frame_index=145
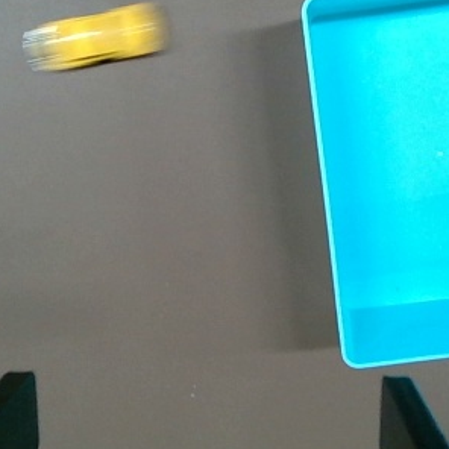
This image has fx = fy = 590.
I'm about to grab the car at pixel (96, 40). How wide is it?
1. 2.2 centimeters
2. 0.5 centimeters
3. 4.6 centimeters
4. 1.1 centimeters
3
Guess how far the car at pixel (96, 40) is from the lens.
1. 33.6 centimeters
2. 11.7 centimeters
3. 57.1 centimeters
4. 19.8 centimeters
3
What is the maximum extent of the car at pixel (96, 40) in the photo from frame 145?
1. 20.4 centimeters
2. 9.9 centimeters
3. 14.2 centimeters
3
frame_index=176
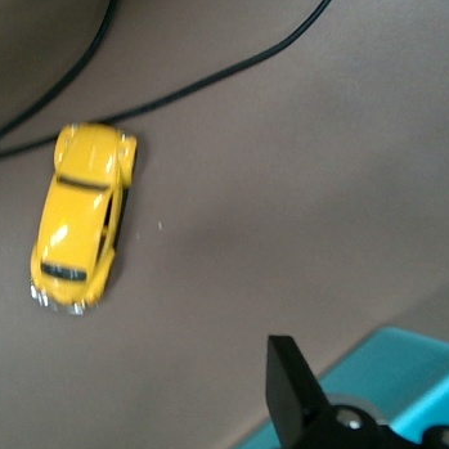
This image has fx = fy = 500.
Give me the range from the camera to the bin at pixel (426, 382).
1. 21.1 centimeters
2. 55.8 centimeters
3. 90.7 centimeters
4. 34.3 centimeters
1
